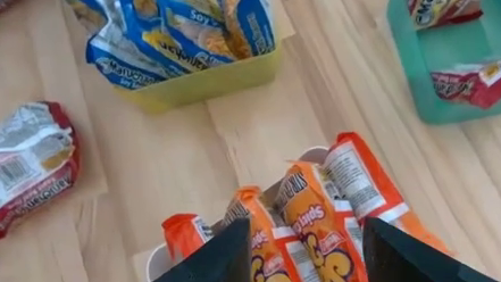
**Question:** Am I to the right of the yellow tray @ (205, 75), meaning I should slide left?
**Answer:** Yes.

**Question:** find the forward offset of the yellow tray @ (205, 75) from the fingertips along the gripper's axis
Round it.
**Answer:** ~0.30 meters.

